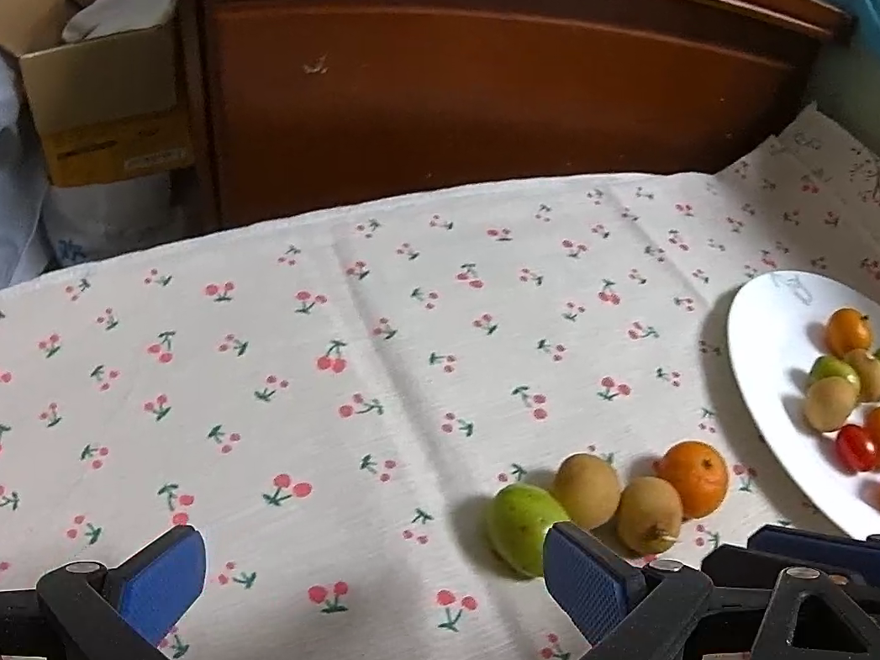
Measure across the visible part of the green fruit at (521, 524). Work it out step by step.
Physical size ≈ 2.9 cm
Endpoints: (505, 563), (538, 487)
Size in pixels = sqrt((538 - 505)^2 + (563 - 487)^2) = 83 px
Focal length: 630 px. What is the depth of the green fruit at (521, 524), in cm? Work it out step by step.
Distance = focal length * physical size / size in pixels = 630 * 2.9 / 83 = 22.0 cm
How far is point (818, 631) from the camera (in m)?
0.071
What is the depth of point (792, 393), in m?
0.281
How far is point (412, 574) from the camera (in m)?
0.215
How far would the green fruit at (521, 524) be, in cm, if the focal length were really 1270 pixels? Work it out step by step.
Distance = focal length * physical size / size in pixels = 1270 * 2.9 / 83 = 44.4 cm
